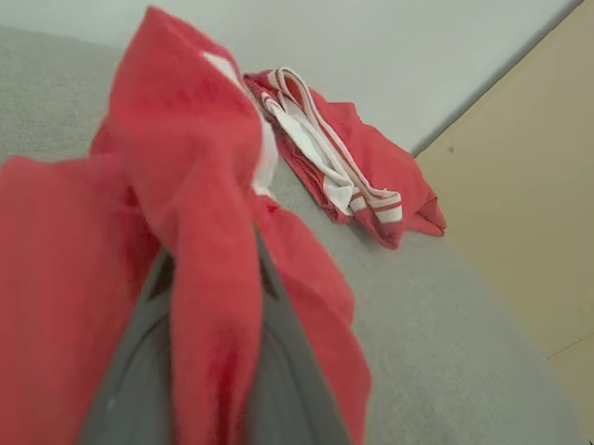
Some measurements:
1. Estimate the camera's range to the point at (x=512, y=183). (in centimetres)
119.8 cm
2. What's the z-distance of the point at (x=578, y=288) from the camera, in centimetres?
112.9 cm
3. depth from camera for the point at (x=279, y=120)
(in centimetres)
38.7 cm
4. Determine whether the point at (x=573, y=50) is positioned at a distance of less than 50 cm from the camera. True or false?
false
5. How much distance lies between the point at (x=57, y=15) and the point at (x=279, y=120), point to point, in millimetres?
265 mm
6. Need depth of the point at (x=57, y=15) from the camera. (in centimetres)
43.5 cm
